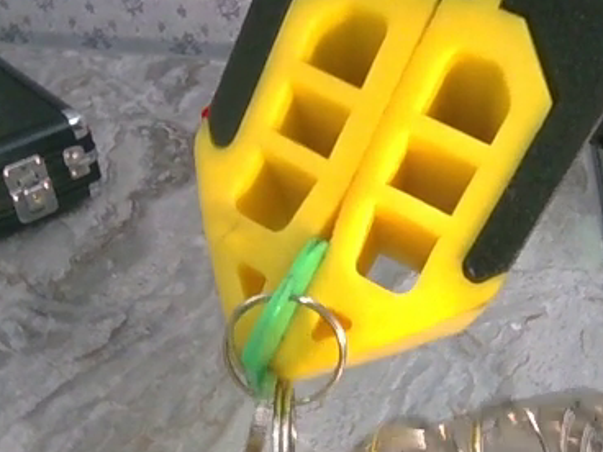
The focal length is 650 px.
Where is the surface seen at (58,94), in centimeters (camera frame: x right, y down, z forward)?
(-22.8, -12.3, 60.1)

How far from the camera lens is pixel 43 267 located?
1.315 feet

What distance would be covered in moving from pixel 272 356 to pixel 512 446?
23.5cm

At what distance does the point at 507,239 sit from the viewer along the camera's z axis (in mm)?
88

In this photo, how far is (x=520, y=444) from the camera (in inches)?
11.45

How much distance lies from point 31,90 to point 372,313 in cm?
42.6

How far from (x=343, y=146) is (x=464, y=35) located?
0.071ft

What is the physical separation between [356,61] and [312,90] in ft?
0.038

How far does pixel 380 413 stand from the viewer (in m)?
0.310

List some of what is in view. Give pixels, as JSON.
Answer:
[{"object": "keyring", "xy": [282, 307]}, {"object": "small metal ring", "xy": [277, 444]}]

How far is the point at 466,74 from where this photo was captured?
0.092 meters

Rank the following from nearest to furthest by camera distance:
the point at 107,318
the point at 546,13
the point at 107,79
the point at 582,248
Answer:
1. the point at 546,13
2. the point at 107,318
3. the point at 582,248
4. the point at 107,79

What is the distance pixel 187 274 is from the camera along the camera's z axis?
395 millimetres

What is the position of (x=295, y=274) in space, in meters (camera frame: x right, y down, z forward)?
(-0.001, 0.007, 0.092)

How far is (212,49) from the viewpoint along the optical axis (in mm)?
683

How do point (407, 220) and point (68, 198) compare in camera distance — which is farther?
point (68, 198)

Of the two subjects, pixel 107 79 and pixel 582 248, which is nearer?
pixel 582 248

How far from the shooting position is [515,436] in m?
0.295
